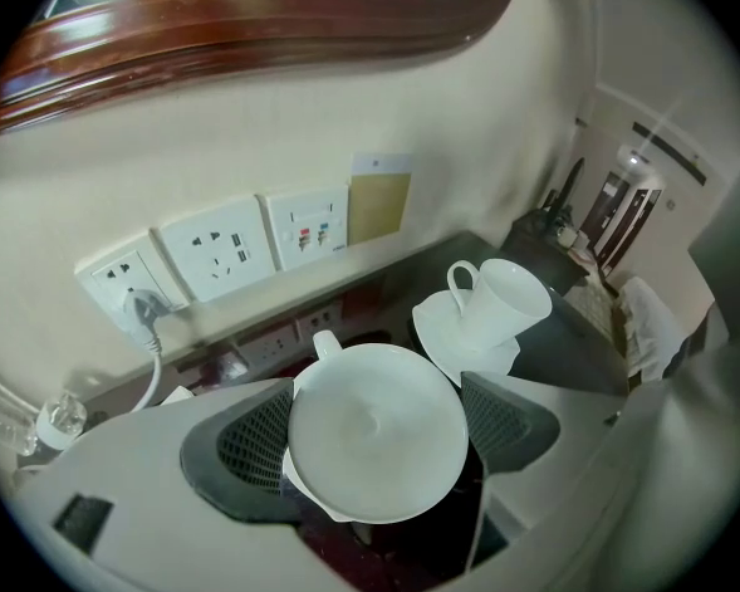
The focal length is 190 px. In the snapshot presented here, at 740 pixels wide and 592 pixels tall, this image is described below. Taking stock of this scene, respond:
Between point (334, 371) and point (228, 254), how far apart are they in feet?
0.502

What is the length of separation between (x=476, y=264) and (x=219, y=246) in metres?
0.426

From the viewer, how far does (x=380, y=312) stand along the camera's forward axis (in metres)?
0.256

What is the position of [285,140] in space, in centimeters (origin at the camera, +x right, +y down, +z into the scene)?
(-7.2, -13.0, 12.3)

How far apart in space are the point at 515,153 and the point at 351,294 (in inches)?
24.42

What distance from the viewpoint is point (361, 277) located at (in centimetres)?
30.1

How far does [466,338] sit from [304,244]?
224mm

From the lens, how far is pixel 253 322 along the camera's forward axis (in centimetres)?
22.2

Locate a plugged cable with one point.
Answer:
[148,324]

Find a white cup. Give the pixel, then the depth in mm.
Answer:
(378, 433), 87 mm

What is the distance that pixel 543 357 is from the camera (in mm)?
223

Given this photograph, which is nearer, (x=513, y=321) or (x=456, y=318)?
(x=513, y=321)

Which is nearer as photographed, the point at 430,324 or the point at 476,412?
the point at 476,412

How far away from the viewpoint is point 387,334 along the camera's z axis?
23.2cm

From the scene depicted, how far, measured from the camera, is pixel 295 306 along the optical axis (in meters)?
0.249

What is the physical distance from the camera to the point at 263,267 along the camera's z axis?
18.6 centimetres

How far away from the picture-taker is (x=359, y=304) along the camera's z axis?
0.262m

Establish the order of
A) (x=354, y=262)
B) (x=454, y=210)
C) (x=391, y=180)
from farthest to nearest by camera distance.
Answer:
1. (x=454, y=210)
2. (x=354, y=262)
3. (x=391, y=180)

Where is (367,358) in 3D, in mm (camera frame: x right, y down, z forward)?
(-1, 31, 92)
